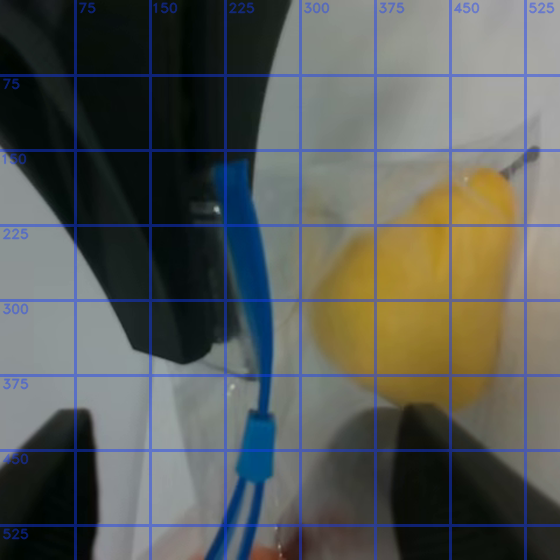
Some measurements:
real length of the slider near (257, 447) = 0.012m
